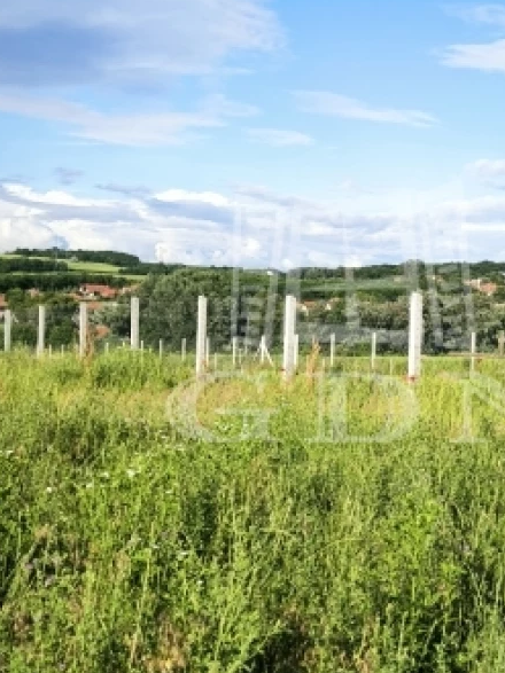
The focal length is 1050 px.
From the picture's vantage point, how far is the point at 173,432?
27.9ft

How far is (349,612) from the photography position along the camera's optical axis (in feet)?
13.0

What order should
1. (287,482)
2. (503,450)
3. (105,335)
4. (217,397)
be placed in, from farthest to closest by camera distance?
(105,335)
(217,397)
(503,450)
(287,482)

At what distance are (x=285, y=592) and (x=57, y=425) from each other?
4.31 meters

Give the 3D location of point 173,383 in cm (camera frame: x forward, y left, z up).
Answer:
(1511, 109, -67)

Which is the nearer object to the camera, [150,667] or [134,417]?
[150,667]

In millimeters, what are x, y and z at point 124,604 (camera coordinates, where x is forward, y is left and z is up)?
(3900, 459, -978)

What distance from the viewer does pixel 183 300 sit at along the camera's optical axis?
32947mm

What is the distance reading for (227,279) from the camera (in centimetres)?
2924

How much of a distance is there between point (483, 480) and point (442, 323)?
8.80 m

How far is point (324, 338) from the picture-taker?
17460 mm

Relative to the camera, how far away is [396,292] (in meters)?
15.0

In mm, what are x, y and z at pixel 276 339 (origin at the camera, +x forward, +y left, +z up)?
(17894, -411, -63)

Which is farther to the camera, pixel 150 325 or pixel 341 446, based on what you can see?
pixel 150 325

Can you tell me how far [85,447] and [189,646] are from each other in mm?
4529

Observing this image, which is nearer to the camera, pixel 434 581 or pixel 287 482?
pixel 434 581

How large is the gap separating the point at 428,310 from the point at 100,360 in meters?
4.85

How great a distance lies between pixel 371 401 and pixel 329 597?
7970 millimetres

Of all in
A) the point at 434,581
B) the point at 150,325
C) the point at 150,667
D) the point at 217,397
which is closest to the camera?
the point at 150,667

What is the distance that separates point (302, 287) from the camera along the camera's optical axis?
13807mm

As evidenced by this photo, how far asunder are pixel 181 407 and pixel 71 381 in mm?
4041

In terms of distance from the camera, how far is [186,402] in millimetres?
11084

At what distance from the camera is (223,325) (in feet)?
80.8
